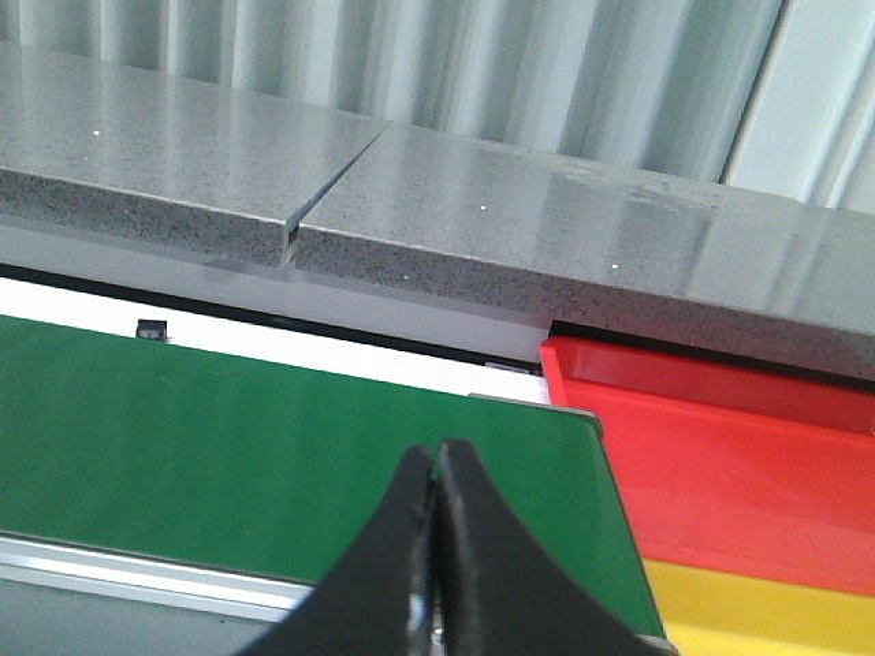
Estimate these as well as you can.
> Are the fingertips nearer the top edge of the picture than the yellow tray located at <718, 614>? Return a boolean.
true
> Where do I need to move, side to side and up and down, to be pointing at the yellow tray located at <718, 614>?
right by 0.140 m, down by 0.193 m
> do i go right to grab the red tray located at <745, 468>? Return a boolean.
true
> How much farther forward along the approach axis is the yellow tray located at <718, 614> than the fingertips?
0.172 m
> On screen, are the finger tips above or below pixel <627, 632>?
above
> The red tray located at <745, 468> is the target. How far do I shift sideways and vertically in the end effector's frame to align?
right by 0.221 m, down by 0.207 m
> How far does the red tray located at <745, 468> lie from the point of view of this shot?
0.492 m
